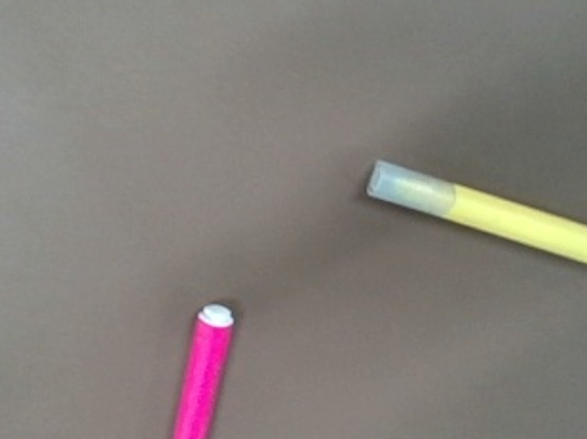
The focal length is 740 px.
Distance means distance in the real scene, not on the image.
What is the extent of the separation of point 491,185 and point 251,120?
0.111 metres

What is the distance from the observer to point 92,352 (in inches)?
12.70

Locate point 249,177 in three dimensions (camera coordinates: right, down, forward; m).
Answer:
(-0.019, -0.017, 0.318)

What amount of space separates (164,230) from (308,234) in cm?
6.3

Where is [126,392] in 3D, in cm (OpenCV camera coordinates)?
(-7.7, 8.0, 32.9)

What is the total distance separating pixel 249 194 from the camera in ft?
1.049

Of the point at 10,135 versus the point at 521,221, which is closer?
the point at 10,135

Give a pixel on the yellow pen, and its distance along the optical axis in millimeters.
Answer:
(504,221), 331 millimeters

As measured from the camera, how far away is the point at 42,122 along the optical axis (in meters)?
0.298

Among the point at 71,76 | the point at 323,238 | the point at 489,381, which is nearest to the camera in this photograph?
the point at 71,76

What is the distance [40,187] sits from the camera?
0.996 ft

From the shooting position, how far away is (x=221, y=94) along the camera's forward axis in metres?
0.309

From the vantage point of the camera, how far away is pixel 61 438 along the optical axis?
0.329 metres

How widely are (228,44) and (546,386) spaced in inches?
8.77

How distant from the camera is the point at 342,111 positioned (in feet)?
1.047

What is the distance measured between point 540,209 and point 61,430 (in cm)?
24.2

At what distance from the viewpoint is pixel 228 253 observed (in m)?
0.324

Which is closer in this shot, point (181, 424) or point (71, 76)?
point (71, 76)
